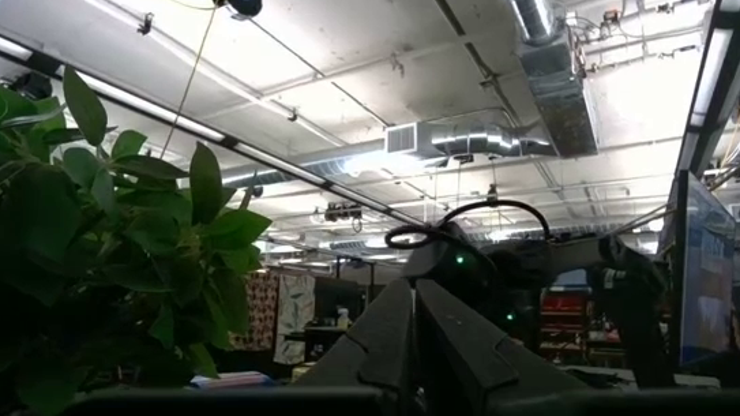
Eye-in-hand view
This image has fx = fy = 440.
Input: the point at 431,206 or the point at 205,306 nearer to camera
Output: The point at 205,306.
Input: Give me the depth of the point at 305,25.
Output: 9.9 ft.
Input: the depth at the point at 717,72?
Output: 7.1 ft.
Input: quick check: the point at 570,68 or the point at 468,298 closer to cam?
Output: The point at 468,298.
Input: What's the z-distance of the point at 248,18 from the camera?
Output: 8.9 ft.
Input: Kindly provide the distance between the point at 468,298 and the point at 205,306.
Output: 0.9 ft.
